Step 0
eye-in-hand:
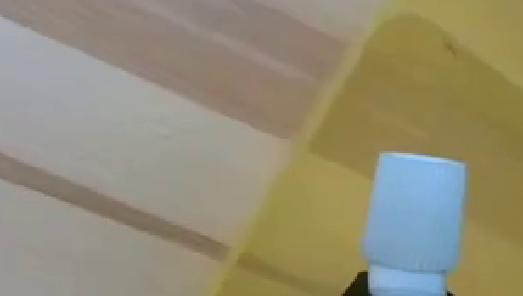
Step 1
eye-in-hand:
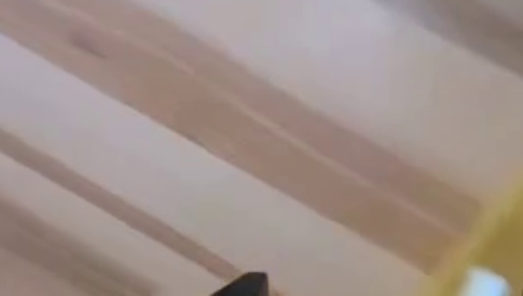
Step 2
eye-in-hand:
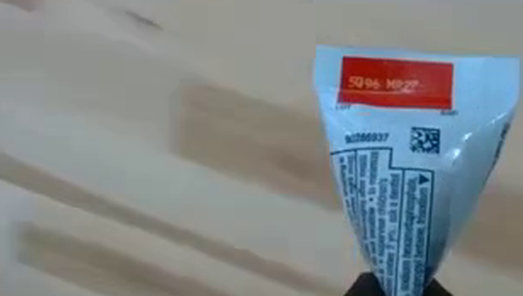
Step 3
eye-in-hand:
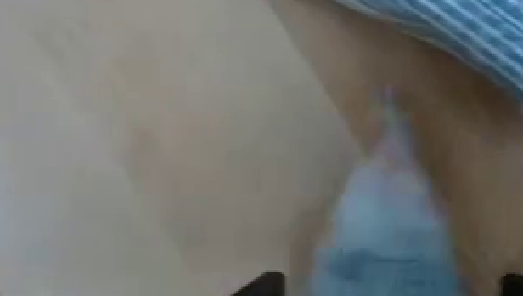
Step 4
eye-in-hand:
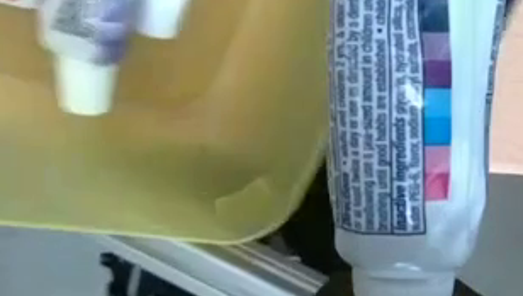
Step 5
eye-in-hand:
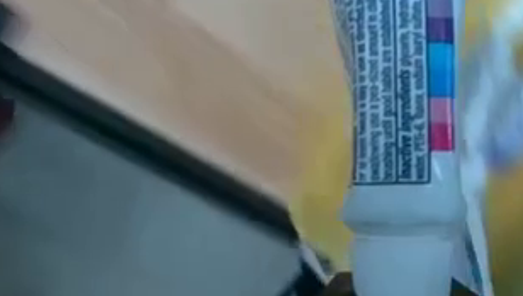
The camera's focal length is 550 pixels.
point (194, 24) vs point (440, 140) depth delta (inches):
7
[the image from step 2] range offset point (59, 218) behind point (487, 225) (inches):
3
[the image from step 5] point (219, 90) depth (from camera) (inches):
10
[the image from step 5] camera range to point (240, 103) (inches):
10
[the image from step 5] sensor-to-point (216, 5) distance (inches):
9
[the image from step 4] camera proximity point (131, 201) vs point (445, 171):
point (445, 171)
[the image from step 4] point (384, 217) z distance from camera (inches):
3
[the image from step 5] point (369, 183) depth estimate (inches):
3
